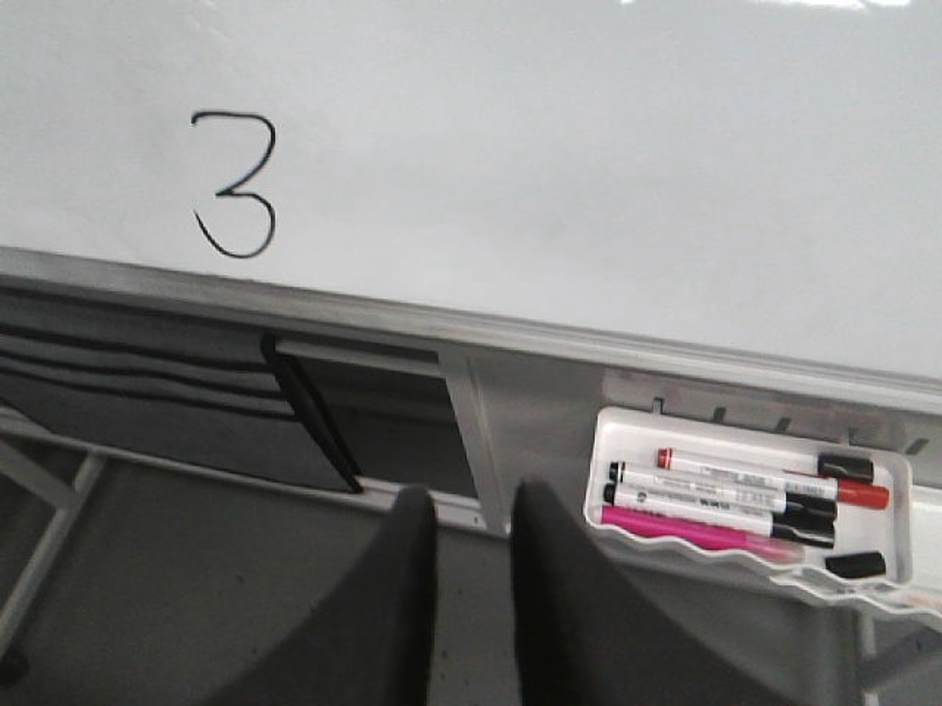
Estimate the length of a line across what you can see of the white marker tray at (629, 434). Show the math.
True size ≈ 9.1 cm
Edge pixels: (759, 571), (787, 437)
Size in pixels = sqrt((787 - 759)^2 + (571 - 437)^2) = 137 px
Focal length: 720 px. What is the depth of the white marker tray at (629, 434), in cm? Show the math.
Depth = focal length * true size / size in pixels = 720 * 9.1 / 137 = 47.8 cm
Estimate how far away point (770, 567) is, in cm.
44.7
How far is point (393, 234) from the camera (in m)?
0.384
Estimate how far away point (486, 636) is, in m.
1.109
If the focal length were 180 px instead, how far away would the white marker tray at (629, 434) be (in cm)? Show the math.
Depth = focal length * true size / size in pixels = 180 * 9.1 / 137 = 12.0 cm
